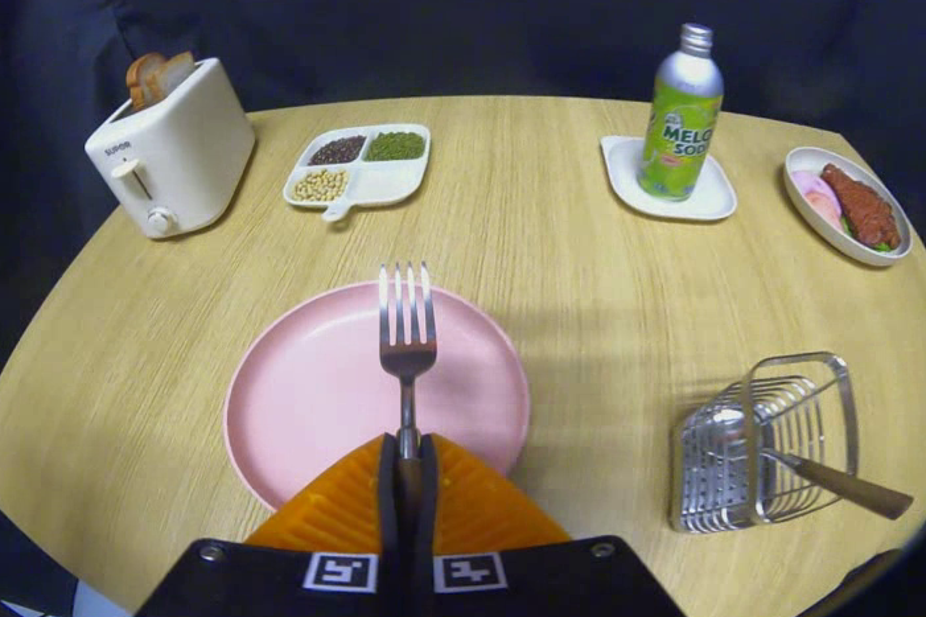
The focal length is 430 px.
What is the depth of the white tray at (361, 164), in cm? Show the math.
Real size ≈ 16.6 cm
Opposite edges: (283, 189), (429, 152)
Size in pixels = sqrt((429 - 283)^2 + (189 - 152)^2) = 151 px
Distance = focal length * real size / size in pixels = 430 * 16.6 / 151 = 47.3 cm
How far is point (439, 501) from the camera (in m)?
0.092
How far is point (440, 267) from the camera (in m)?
0.354
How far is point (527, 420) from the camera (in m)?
0.226
